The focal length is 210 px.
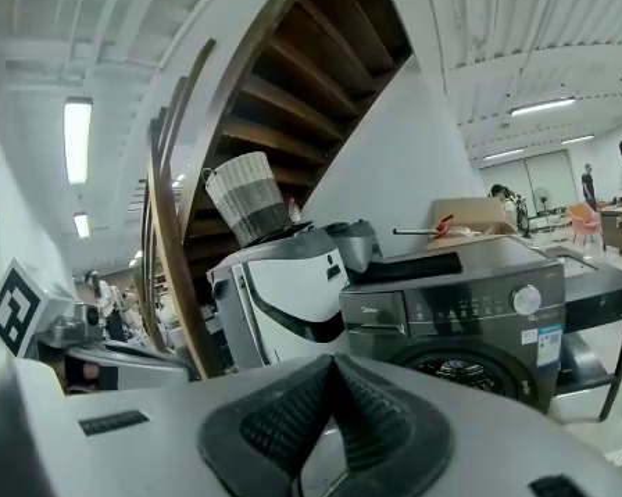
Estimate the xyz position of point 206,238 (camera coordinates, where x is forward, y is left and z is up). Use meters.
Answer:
(1.889, 0.976, 0.098)

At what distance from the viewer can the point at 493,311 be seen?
1.180 feet

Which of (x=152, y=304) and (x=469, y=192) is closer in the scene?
(x=469, y=192)

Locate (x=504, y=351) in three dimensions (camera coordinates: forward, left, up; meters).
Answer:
(0.346, -0.458, -0.252)

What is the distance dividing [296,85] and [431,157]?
4.186ft

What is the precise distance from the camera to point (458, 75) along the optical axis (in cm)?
166.8

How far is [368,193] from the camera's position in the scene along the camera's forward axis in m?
1.911

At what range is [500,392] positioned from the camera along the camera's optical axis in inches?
14.80

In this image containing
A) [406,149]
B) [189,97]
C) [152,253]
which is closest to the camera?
[189,97]

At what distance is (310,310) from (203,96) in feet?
5.176

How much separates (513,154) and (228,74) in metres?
6.454

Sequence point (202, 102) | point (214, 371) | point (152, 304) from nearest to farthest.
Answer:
1. point (202, 102)
2. point (214, 371)
3. point (152, 304)

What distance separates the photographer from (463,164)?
1.761m

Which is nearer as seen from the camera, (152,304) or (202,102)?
(202,102)

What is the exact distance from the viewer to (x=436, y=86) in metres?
1.620

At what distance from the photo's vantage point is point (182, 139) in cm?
153.1

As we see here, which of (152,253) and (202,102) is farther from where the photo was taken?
(152,253)

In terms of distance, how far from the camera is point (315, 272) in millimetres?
939

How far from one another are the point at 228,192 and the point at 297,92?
944mm

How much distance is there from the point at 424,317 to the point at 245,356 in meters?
0.962

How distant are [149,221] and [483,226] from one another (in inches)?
114.63

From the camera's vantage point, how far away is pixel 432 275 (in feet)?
1.666

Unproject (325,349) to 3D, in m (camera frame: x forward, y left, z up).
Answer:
(0.874, -0.057, -0.446)
